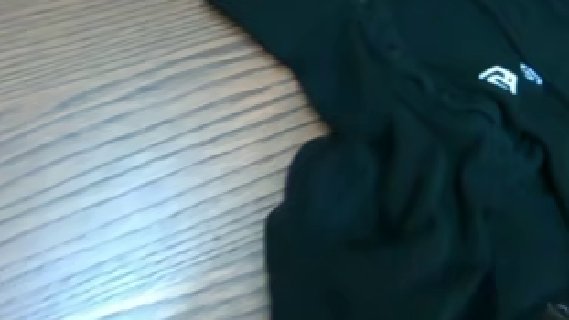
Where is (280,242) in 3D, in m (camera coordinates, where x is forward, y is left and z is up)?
(0.316, 0.002, -0.043)

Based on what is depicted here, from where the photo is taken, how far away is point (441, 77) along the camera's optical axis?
0.344 metres

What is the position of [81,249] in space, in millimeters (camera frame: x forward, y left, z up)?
(311, 107, -47)

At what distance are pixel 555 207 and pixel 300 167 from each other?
143 millimetres

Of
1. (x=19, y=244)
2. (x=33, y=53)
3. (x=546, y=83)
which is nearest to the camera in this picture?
(x=19, y=244)

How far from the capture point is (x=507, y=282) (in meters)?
0.318

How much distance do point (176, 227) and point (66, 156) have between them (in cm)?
7.2

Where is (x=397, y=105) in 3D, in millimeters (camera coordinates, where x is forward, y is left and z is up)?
(331, -63, 31)

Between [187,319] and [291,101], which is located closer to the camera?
[187,319]

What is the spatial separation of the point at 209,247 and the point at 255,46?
11.9 cm

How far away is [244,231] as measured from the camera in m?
0.325

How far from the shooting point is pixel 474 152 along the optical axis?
32.6cm

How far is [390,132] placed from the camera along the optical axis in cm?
32.8

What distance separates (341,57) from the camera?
34.0cm

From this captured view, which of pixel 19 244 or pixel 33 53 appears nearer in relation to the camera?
pixel 19 244

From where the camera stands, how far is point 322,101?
0.340m

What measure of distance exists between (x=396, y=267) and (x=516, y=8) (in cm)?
18.3

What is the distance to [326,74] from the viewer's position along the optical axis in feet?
1.116

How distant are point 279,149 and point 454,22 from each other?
133mm

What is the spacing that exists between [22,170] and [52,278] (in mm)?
60

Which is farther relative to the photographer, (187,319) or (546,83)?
(546,83)

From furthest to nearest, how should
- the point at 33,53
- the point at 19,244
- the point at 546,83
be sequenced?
the point at 546,83, the point at 33,53, the point at 19,244

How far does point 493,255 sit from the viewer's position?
32.0 centimetres
